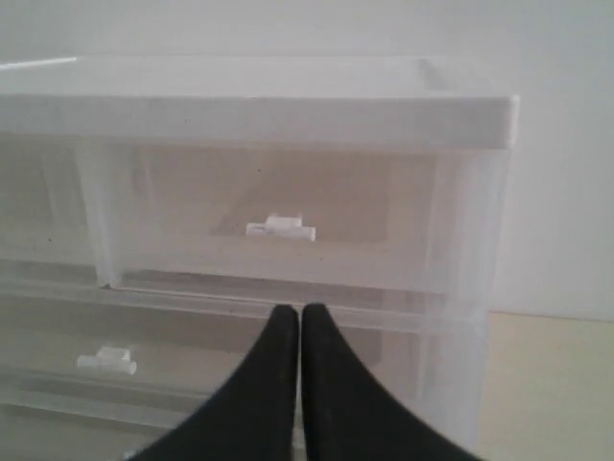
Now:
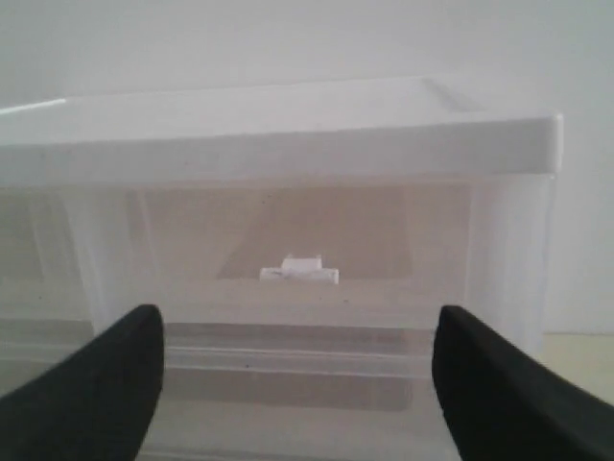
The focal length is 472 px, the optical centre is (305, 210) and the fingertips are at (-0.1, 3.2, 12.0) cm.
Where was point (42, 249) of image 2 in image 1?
[53, 194]
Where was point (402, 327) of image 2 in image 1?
[372, 286]
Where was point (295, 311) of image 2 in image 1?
[278, 266]
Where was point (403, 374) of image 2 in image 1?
[374, 326]
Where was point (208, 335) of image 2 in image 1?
[199, 284]
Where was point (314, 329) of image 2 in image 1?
[294, 283]
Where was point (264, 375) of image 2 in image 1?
[246, 320]
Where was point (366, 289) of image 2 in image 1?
[342, 250]
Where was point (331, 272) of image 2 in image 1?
[309, 230]
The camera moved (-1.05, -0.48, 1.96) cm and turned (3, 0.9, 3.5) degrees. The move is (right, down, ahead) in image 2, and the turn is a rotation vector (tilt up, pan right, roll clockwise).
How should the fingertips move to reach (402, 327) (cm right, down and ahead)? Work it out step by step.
Same point in image 1: (372, 286)
Lens distortion: small
Without the rotation = (372, 286) rotated by (-3, -0.9, -3.5) degrees = (370, 307)
Shift in x = 370 - 402 = -32 px
Pixels from centre = 370 - 305 = 65 px
Depth = (focal length × move right - pixels from centre × move ahead) / shift = (472 × (-1.05) - 65 × 1.96) / (-32) = (-495.6 - 127.4) / (-32) = -623 / (-32) = 19.5 cm
Right of the camera = (x - centre x) × depth / focal length = (402 - 305) × 19.5 / 472 = 4.0 cm
Down from the camera = (y - centre y) × depth / focal length = (327 - 210) × 19.5 / 472 = 4.8 cm
From the fingertips = (right, down, depth) - fingertips = (4.0, 4.8, 19.5) - (-0.1, 3.2, 12.0) = (4.1, 1.6, 7.5) cm
Would the fingertips close on that exact spot? no
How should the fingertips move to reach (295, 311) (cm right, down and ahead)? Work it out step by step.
Same point in image 1: (278, 266)
Lens distortion: small, but there's too little parallax to triangulate reliably
Estimated depth ≈ 21.3 cm
Right of the camera = (x - centre x) × depth / focal length = (295 - 305) × 21.3 / 472 = -0.5 cm
Down from the camera = (y - centre y) × depth / focal length = (311 - 210) × 21.3 / 472 = 4.6 cm
From the fingertips = (right, down, depth) - fingertips = (-0.5, 4.6, 21.3) - (-0.1, 3.2, 12.0) = (-0.4, 1.4, 9.3) cm
Would the fingertips close on that exact spot? no
